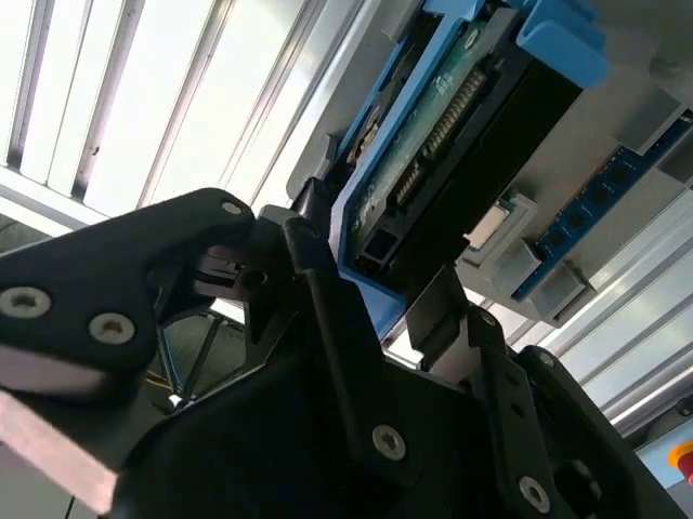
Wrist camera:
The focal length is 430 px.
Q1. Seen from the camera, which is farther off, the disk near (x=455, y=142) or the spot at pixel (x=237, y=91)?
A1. It would be the spot at pixel (x=237, y=91).

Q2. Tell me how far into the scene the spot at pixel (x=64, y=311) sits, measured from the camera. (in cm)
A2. Estimated at 6.3cm.

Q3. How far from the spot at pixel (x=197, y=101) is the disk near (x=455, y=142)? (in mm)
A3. I'd say 192mm.

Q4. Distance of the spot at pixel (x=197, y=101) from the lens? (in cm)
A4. The spot at pixel (x=197, y=101) sits about 24.5cm away.

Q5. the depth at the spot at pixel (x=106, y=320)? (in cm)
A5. Looks like 6.5cm.

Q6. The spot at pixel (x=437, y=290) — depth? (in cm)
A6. I'd estimate 13.3cm.

